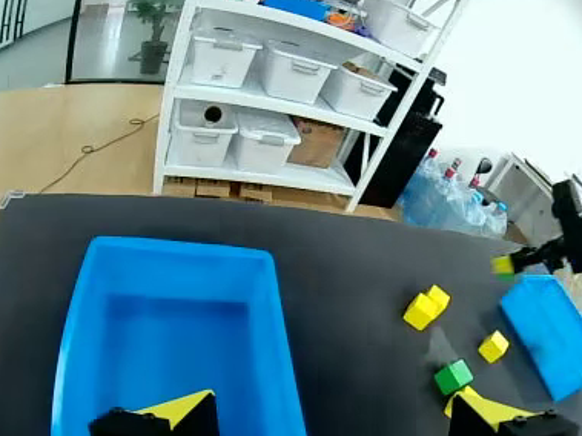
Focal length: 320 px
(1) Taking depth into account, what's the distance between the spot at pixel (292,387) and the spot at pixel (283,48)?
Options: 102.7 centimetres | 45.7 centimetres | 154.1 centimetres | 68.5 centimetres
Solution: 154.1 centimetres
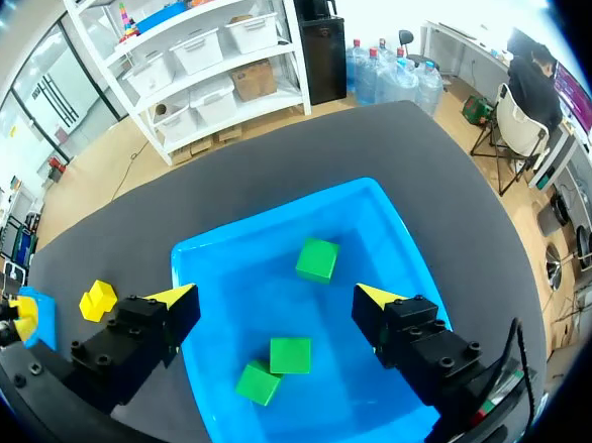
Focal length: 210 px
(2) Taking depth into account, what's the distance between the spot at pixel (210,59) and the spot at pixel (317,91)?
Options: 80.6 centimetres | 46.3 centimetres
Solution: 80.6 centimetres
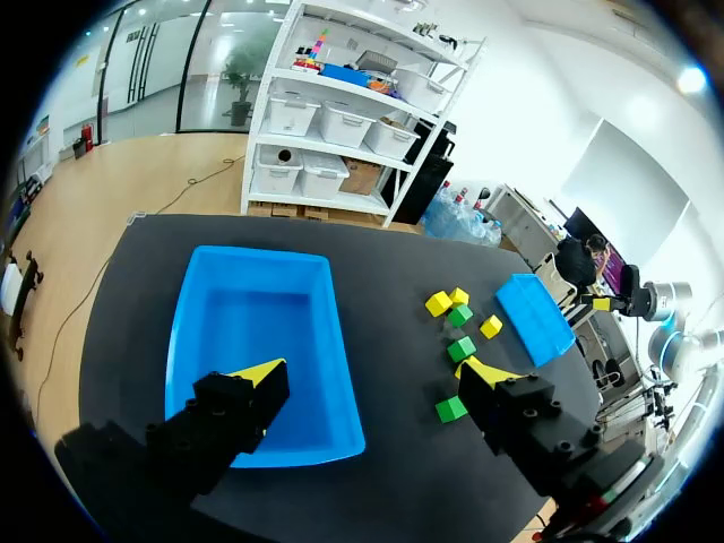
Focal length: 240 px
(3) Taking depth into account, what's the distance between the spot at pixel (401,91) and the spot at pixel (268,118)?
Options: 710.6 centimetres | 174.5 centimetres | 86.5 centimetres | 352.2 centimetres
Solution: 86.5 centimetres
